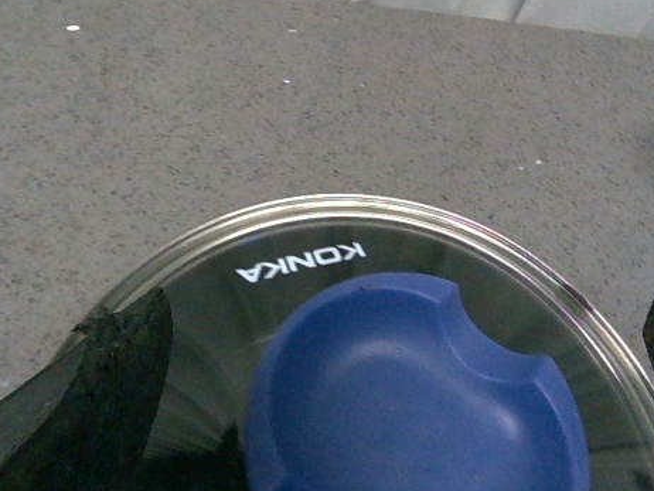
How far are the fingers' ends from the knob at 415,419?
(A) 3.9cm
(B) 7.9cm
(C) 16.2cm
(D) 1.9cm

(D) 1.9cm

